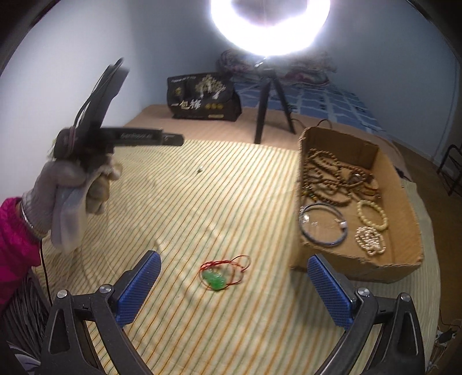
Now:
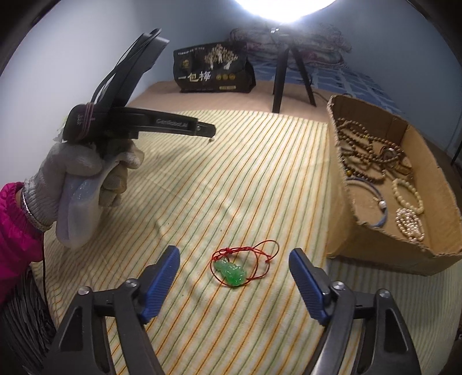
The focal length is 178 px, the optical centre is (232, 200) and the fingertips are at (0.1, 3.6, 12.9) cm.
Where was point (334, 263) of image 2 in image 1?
[296, 273]
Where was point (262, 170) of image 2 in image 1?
[241, 199]
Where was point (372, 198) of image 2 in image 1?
[334, 220]
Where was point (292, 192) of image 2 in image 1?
[264, 217]
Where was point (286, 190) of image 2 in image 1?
[260, 215]
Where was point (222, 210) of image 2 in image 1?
[208, 232]
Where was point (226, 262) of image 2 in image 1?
[211, 271]
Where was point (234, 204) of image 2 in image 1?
[217, 228]
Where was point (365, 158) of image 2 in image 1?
[332, 184]
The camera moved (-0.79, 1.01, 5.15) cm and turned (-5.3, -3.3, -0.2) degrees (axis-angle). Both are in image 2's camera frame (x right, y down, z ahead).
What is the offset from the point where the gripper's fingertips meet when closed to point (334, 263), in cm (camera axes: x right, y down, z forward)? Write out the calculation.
Match in image 1: (296, 273)
Lens distortion: too large to triangulate
Estimated depth: about 13.3 cm
Right of the camera: about 9.1 cm
Down from the camera: about 5.7 cm
Offset = (right, down, depth) - fingertips = (9.1, 5.7, 13.3) - (0.1, 3.6, 12.9) = (9.0, 2.1, 0.4) cm
Would closing now pinch that exact spot? no
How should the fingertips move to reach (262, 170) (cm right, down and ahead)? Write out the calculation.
Match in image 1: (241, 199)
Lens distortion: too large to triangulate
Estimated depth: about 21.1 cm
Right of the camera = (x - centre x) * depth / focal length = (262 - 232) * 21.1 / 178 = 3.6 cm
Down from the camera = (y - centre y) * depth / focal length = (170 - 200) * 21.1 / 178 = -3.6 cm
Offset = (right, down, depth) - fingertips = (3.6, -3.6, 21.1) - (0.1, 3.6, 12.9) = (3.5, -7.2, 8.2) cm
Would closing now pinch that exact spot? no
